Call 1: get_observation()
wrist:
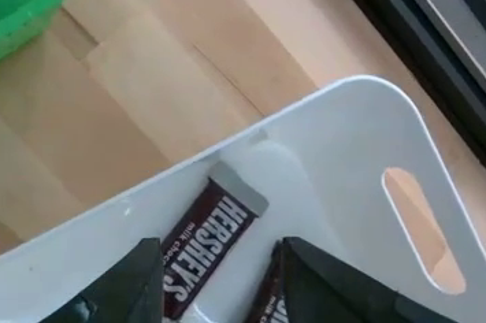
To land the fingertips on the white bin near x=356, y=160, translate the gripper 0.06 metres right, 0.00 metres up and 0.08 metres forward.
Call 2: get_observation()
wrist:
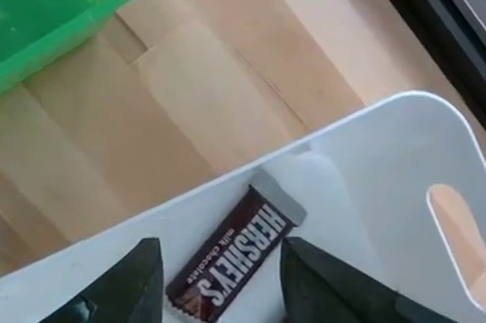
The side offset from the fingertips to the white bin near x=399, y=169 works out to 0.08 metres right.
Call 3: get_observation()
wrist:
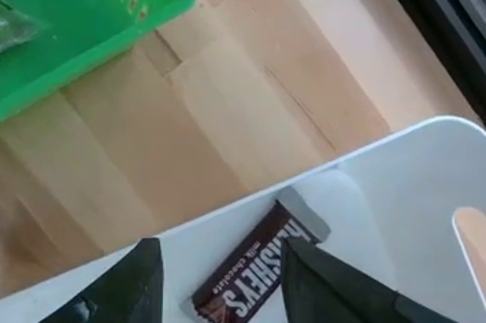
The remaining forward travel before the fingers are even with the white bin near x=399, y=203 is 0.10 metres.
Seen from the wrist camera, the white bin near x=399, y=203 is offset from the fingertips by 0.09 metres right.
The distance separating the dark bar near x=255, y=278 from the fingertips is 0.10 metres.
